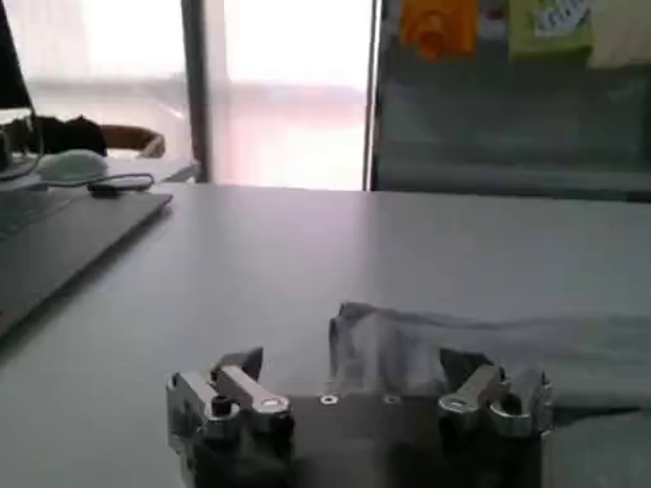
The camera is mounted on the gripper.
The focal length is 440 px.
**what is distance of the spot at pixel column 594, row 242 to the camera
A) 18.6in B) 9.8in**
A)

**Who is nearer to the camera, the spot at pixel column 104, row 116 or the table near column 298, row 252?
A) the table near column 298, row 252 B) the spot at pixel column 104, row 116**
A)

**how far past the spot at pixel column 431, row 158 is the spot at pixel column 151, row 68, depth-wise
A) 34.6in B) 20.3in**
B)

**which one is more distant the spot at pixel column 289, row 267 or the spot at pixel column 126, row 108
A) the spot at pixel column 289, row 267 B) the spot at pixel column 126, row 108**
B)

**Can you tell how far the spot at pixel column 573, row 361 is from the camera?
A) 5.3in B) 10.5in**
B)

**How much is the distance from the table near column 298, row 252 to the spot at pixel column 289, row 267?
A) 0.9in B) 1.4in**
B)

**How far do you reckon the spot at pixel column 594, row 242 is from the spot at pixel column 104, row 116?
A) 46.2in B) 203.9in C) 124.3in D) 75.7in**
D)

